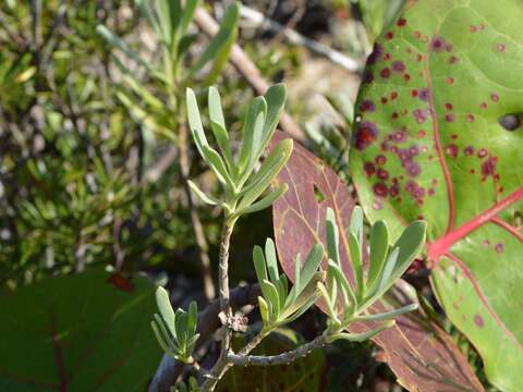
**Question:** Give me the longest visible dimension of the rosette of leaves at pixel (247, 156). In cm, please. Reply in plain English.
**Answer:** Estimated 5.3 cm.

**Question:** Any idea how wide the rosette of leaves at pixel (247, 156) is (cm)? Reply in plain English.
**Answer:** 3.7 cm, roughly.

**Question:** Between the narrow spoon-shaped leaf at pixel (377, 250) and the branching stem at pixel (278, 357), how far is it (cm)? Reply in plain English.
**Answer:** I'd say 6.2 cm.

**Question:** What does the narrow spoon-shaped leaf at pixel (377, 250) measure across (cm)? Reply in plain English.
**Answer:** 0.6 cm

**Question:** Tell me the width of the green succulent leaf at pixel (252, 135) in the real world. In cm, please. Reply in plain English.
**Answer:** 0.7 cm or so.

